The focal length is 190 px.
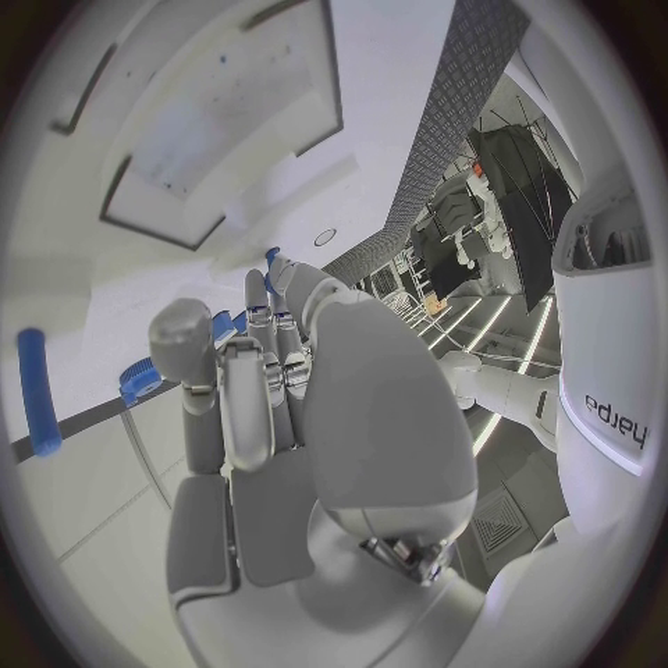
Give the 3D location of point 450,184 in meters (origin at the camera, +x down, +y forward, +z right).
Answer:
(-0.995, 1.182, 1.021)

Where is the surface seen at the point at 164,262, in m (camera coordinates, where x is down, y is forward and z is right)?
(-0.028, 0.069, -0.081)

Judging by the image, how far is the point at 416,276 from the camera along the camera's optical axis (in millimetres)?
2914

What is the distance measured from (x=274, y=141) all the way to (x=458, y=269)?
3245 mm

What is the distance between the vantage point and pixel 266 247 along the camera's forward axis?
118 mm

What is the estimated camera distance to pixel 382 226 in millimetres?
231

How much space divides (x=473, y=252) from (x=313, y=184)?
2.67 m

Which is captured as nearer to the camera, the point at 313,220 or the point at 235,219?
the point at 235,219

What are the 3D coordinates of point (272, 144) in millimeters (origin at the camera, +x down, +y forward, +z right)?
(-47, 45, -17)

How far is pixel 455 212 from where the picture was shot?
1.30 metres

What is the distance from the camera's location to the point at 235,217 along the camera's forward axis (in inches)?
3.04

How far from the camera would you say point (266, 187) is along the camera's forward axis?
0.237 feet

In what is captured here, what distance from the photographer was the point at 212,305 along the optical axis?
14.2 cm

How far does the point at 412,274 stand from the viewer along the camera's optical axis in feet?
9.59

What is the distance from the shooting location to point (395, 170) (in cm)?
12.1

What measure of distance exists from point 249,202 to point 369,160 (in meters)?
0.07

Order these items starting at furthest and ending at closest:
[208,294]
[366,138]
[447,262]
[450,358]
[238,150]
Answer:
[447,262] > [450,358] > [208,294] > [366,138] > [238,150]

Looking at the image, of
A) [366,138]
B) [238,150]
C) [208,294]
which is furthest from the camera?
[208,294]

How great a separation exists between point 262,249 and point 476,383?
19.49 inches

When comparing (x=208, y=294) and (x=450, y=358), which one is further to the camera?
(x=450, y=358)

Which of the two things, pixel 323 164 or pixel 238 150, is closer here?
pixel 238 150

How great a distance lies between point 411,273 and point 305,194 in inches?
127.95

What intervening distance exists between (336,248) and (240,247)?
0.403ft
